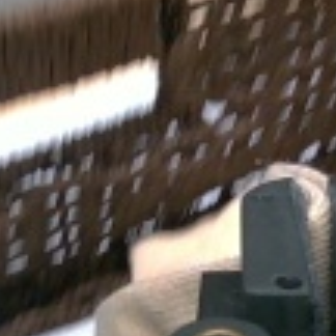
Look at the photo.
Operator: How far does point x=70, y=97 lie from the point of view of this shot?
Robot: Maybe 0.212 m.
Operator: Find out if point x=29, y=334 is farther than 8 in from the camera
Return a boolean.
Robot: true
